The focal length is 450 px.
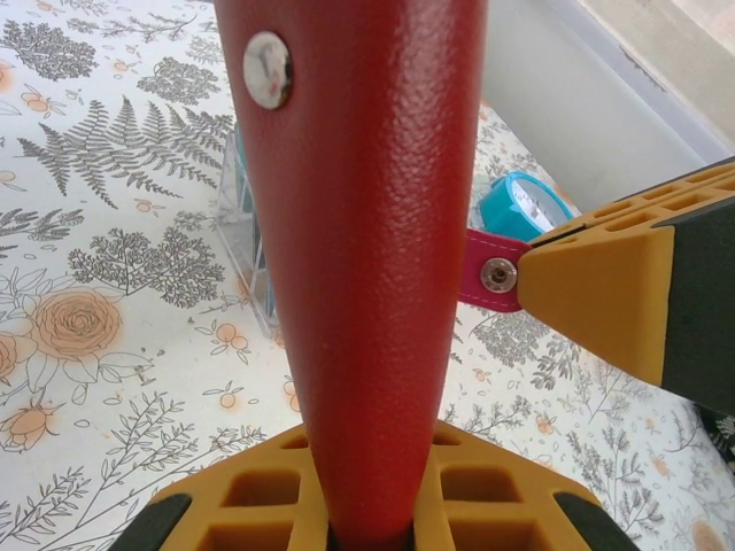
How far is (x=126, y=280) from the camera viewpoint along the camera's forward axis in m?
0.26

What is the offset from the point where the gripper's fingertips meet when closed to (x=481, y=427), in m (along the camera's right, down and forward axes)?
(0.085, 0.076, 0.236)

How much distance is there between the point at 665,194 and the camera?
0.403ft

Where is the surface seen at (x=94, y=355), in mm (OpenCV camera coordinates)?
(-139, 41, 232)

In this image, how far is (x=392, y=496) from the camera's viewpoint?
0.06 m

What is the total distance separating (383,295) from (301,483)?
0.127 feet

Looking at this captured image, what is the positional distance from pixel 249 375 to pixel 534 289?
194mm

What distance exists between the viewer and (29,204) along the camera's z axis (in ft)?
0.85

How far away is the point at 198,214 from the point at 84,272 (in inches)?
3.35

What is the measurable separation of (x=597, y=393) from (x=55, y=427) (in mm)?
423

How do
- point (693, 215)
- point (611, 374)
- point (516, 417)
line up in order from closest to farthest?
point (693, 215)
point (516, 417)
point (611, 374)

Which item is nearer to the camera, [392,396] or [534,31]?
[392,396]

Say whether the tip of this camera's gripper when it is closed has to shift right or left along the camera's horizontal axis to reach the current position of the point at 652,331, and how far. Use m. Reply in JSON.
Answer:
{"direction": "right", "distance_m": 0.060}

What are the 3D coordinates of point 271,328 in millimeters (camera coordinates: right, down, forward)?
(-58, 34, 287)

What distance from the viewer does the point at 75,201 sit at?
0.27 m

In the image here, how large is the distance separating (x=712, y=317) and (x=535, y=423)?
0.975ft

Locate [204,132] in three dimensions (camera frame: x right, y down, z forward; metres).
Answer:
(-0.127, -0.115, 0.362)

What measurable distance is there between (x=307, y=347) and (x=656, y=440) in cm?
49.4

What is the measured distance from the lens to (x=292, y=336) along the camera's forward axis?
0.05 meters

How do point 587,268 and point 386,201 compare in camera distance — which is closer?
point 386,201

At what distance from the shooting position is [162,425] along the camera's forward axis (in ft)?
0.75

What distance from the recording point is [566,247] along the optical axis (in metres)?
0.11

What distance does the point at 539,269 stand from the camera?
0.12m

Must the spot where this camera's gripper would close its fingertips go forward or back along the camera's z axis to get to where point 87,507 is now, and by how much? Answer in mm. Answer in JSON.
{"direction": "forward", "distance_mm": 104}

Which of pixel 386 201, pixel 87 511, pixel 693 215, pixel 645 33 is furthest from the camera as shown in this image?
pixel 645 33

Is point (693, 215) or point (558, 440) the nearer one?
point (693, 215)

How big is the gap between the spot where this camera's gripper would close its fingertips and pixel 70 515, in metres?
0.18
